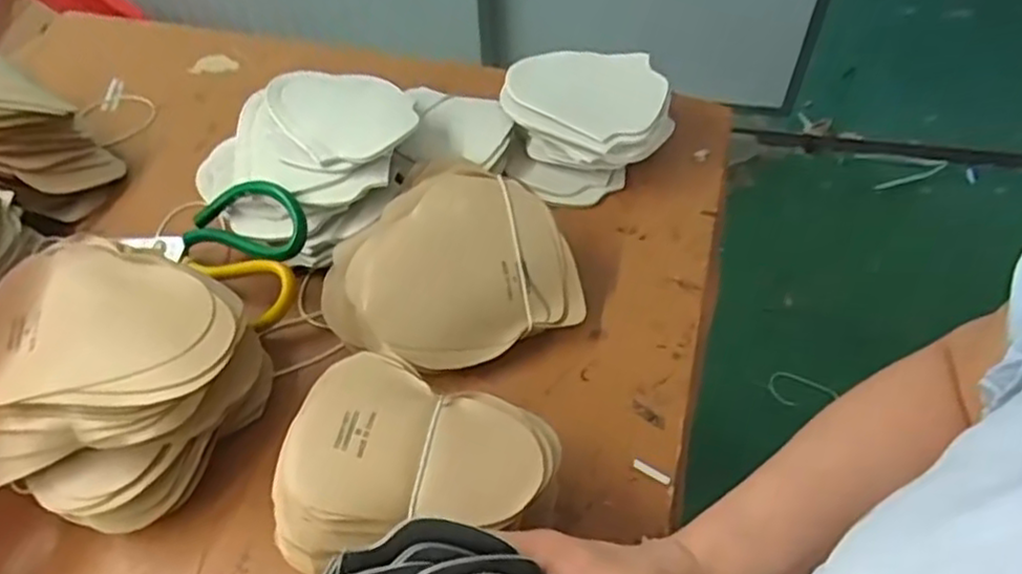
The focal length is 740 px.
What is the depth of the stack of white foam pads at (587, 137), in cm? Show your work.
Edges: (499, 103), (671, 103)
Physical span ≈ 14.2 cm
Span in pixels = 671 - 499 = 172 px
Distance from the camera = focal length * physical span / span in pixels = 740 * 14.2 / 172 = 61.1 cm
